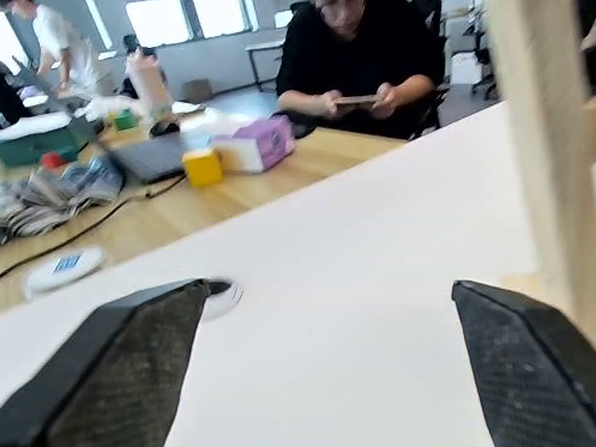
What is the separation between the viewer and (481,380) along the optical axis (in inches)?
3.04

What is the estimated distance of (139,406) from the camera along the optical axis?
65mm

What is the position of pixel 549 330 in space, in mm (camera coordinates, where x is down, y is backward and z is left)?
(18, -59, -44)

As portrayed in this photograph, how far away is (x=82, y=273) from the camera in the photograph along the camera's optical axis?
0.432 m

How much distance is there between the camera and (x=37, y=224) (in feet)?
1.949

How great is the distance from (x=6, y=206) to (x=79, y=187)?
0.355 feet

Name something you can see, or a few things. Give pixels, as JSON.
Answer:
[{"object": "upright leg", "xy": [543, 120]}]

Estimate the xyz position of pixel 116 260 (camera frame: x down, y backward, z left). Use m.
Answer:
(0.047, -0.458, 0.220)

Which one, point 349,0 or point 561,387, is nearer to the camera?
point 561,387

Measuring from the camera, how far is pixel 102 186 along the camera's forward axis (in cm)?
68.6

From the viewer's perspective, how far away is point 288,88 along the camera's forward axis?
1.216m

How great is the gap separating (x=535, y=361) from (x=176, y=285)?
7.5 centimetres

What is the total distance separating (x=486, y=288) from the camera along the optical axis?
0.273 feet

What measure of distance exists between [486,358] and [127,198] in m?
0.683

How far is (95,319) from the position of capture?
67 mm

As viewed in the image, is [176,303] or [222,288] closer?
[176,303]
